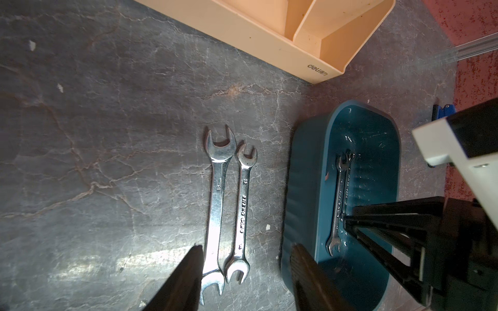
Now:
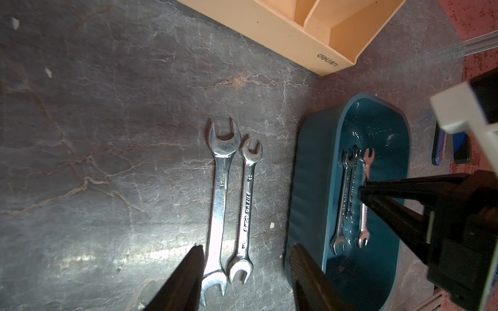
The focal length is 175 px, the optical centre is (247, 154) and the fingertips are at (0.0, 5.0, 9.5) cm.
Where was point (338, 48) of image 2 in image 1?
[327, 59]
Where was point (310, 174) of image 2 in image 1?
[302, 178]
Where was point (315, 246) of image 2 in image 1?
[307, 247]
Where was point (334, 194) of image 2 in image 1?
[326, 197]
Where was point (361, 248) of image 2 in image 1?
[357, 250]
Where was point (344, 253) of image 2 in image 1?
[340, 255]
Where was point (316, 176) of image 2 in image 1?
[308, 180]
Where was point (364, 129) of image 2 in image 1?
[357, 133]
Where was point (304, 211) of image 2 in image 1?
[298, 213]
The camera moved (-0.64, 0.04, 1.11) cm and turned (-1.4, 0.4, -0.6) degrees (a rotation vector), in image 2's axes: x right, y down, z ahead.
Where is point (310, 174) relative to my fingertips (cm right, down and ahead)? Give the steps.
In image 1: (302, 178)
Lens distortion: small, but non-square pixels can throw off triangulation
Depth by eye ≈ 19.2 cm
Right of the camera = (x - centre x) · depth / focal length = (310 - 247) · 19.2 / 175 = 6.9 cm
Down from the camera = (y - centre y) · depth / focal length = (174 - 154) · 19.2 / 175 = 2.2 cm
From the fingertips = (right, down, depth) - fingertips = (6.9, 2.2, 19.2) - (0.0, 5.0, 9.5) = (6.9, -2.8, 9.7) cm
Between the fingers? no
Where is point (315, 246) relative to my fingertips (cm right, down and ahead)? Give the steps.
In image 1: (307, 247)
Lens distortion: small, but non-square pixels can throw off triangulation
Depth by eye ≈ 17.3 cm
Right of the camera ≈ 6.7 cm
Down from the camera ≈ 8.6 cm
From the fingertips = (right, down, depth) - fingertips = (6.7, 8.6, 17.3) - (0.0, 5.0, 9.5) = (6.7, 3.6, 7.8) cm
Between the fingers? no
